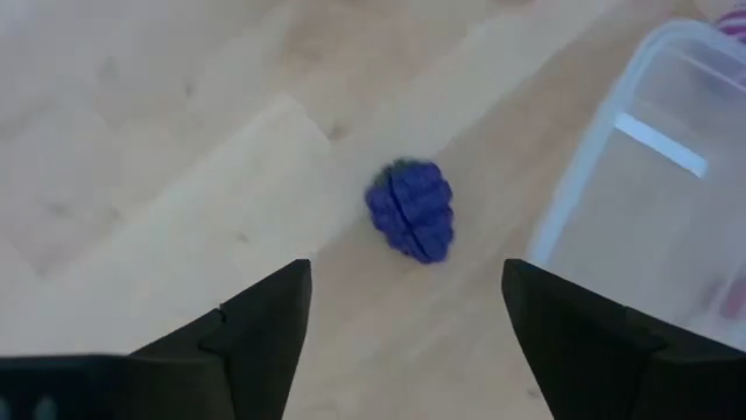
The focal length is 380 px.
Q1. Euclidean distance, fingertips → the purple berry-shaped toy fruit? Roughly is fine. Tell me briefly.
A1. approx 9 cm

